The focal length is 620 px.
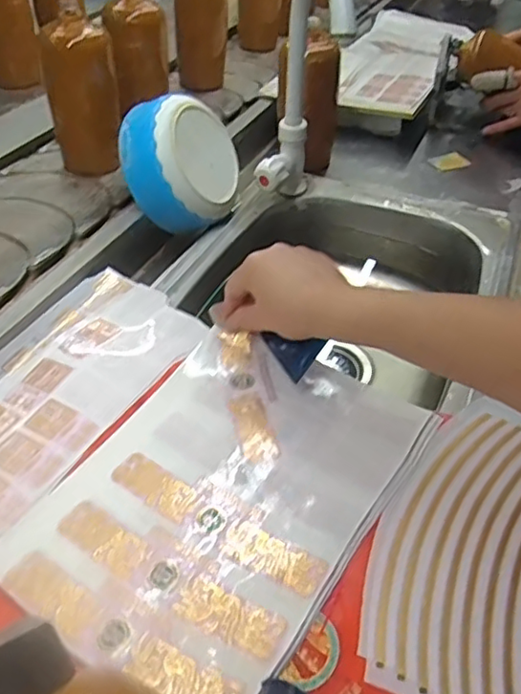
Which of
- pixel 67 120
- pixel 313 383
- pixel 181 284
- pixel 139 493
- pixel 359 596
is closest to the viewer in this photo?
pixel 359 596

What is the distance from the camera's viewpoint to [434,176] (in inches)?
36.30

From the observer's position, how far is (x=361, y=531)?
0.432 meters

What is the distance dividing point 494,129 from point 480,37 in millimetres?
138

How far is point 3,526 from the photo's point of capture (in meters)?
0.442

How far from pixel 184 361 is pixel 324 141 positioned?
0.472 meters

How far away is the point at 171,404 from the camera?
0.512 m

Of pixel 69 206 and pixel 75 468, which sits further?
pixel 69 206

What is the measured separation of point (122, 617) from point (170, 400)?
7.13 inches

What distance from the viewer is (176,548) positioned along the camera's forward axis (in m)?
0.419

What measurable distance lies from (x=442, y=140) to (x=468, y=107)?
0.509 feet

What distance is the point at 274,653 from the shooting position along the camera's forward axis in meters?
0.368

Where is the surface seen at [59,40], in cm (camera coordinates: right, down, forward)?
(-23.0, -35.2, 71.9)

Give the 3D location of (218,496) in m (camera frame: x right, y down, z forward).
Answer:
(-0.031, 0.110, 0.449)

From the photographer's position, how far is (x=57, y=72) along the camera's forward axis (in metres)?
0.734

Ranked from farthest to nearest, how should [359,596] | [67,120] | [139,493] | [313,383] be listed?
1. [67,120]
2. [313,383]
3. [139,493]
4. [359,596]

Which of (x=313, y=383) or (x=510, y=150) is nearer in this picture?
(x=313, y=383)

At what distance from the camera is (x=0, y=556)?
421mm

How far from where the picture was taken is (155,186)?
0.690 m

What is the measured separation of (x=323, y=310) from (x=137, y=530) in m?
0.206

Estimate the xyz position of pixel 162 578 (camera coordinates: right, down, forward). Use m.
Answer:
(-0.064, 0.153, 0.404)

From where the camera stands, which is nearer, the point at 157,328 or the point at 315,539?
the point at 315,539

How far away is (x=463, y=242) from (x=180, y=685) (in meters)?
0.616
